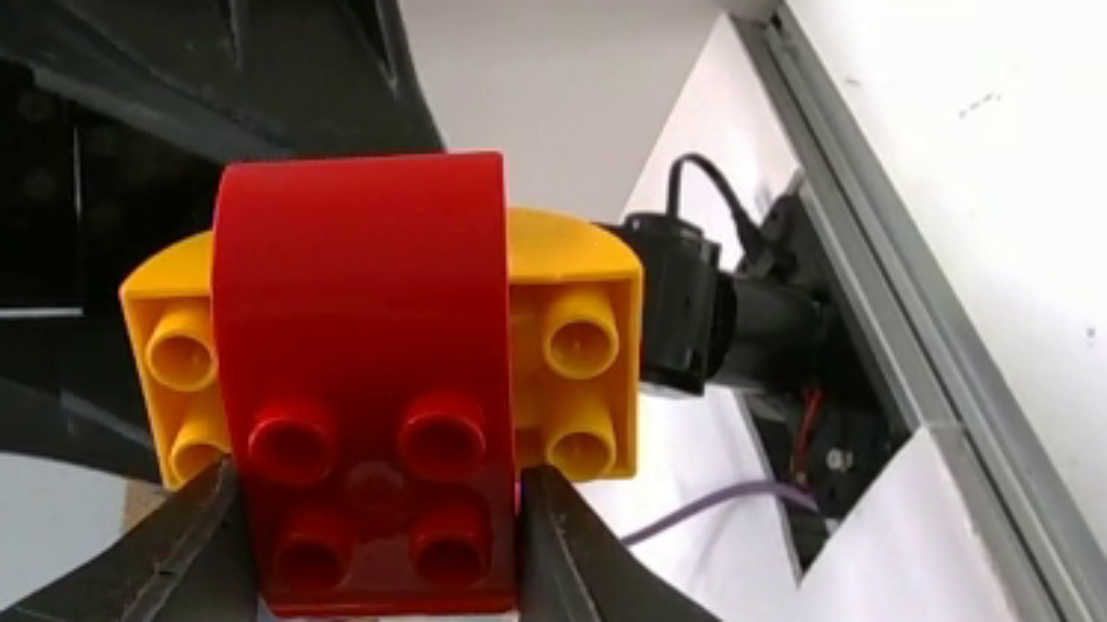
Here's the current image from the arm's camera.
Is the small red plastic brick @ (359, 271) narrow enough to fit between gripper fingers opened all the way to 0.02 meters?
no

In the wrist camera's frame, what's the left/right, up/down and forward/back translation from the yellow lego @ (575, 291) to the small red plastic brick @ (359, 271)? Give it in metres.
left 0.024, then up 0.002, then back 0.015

